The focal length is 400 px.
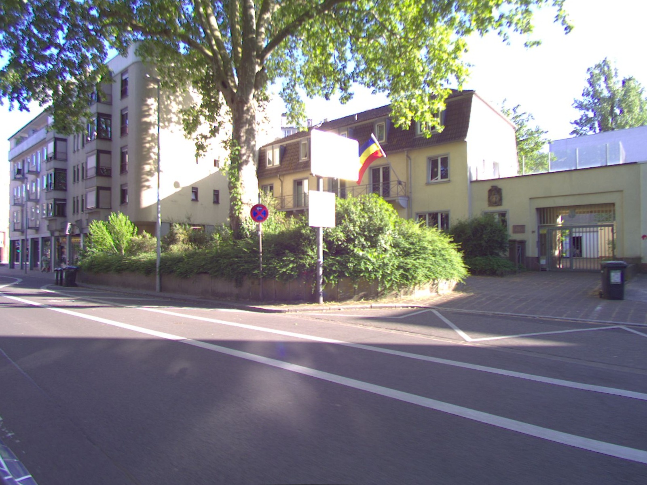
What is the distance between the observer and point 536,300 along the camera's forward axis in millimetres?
12350

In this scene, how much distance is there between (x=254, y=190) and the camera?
15.8m

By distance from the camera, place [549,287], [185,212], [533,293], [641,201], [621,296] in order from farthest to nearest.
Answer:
1. [185,212]
2. [641,201]
3. [549,287]
4. [533,293]
5. [621,296]

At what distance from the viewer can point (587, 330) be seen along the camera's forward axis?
28.1 ft

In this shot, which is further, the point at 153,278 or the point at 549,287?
the point at 153,278

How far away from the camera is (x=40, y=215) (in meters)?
40.4

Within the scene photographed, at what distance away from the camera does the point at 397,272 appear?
12573 millimetres

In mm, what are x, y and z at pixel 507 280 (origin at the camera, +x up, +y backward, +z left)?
(-1641, -18365, -8237)

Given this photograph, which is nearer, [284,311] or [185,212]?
[284,311]

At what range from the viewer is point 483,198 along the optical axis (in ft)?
74.9

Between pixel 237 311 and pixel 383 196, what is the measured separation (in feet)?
54.9

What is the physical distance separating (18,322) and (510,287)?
16.3 m

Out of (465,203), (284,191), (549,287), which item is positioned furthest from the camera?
(284,191)

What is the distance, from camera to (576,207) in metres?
20.5

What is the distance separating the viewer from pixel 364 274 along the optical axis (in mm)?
12223

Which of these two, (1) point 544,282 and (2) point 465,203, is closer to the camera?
(1) point 544,282

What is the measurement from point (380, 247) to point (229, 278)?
5124 millimetres

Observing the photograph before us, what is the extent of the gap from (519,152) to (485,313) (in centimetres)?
2872

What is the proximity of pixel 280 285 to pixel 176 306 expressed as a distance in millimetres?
4712

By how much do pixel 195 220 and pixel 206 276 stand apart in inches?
650

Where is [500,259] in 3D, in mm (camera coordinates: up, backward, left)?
(-793, -19638, -8485)

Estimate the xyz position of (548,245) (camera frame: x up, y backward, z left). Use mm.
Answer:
(-160, -21256, -11663)

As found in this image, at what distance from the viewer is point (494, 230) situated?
20.0 m
